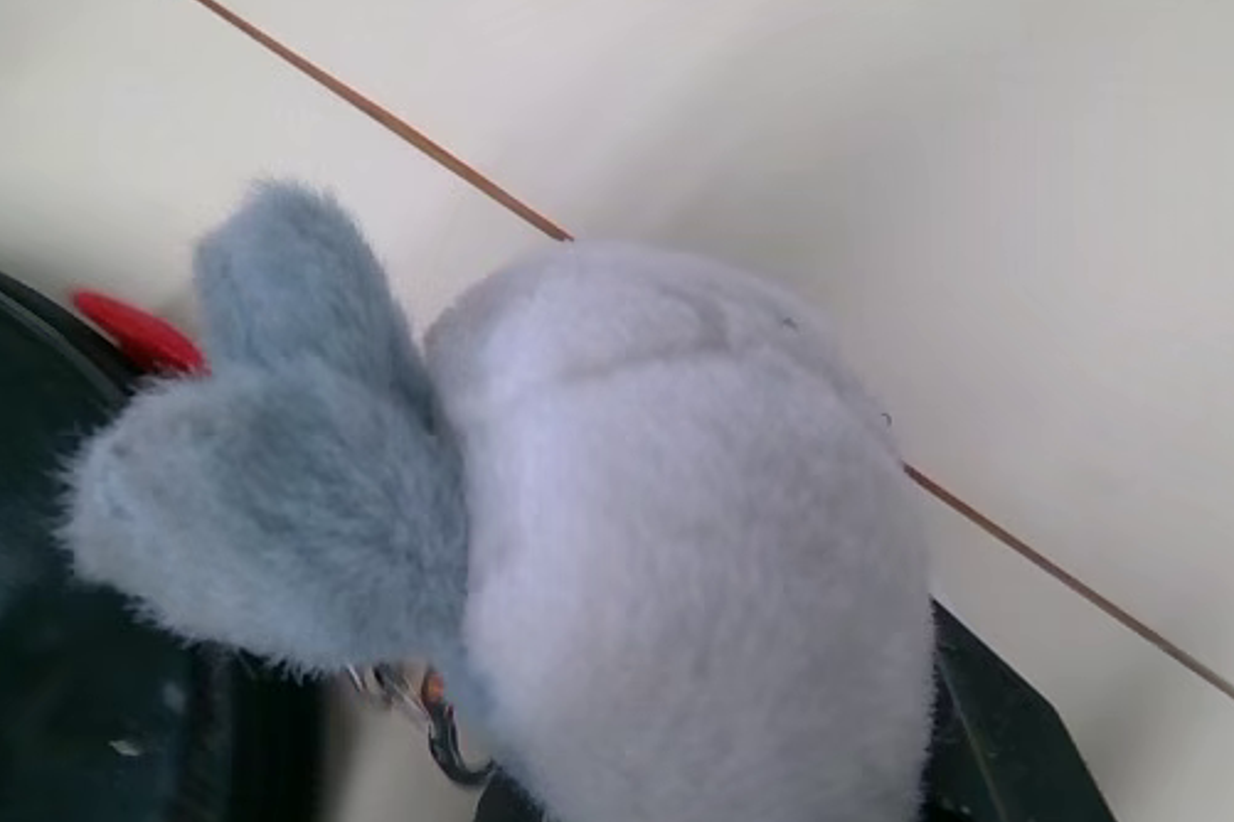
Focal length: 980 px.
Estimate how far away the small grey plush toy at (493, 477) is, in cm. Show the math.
Real span ≈ 5.8 cm
Edge pixels: (195, 253), (923, 801)
Span in the image = sqrt((923 - 195)^2 + (801 - 253)^2) = 911 px
Depth = focal length * real span / span in the image = 980 * 5.8 / 911 = 6.2 cm
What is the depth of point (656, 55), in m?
0.17
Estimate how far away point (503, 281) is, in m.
0.07
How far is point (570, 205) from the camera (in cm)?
16.2
